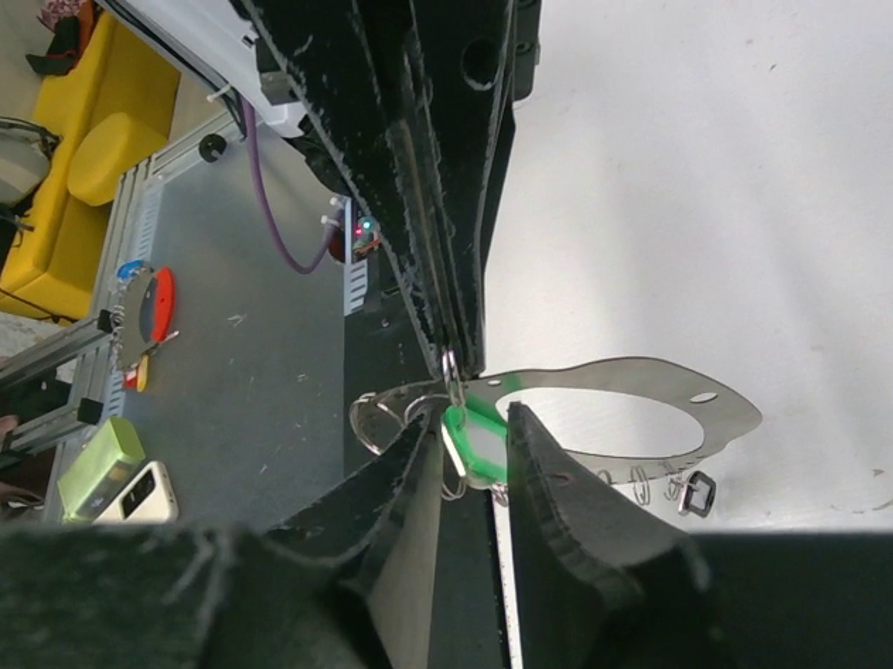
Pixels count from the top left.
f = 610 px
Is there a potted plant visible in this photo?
No, there is no potted plant visible in the photo.
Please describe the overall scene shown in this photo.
Dark gripper jaws in the foreground are positioned around a flat metal piece with a large oval opening and a green-marked area, while a worn black mechanical part extends down from above. A pale surface lies to the right and a grey surface to the left, with several small objects near its edge. Bright yellow furniture is visible in the upper left.
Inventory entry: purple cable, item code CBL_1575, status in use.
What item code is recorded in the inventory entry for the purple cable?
CBL_1575
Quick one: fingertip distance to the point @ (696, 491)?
Distance is 0.267m.
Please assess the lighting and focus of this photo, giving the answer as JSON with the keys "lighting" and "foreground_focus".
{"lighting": "bright", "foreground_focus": "blurred at the bottom edge"}
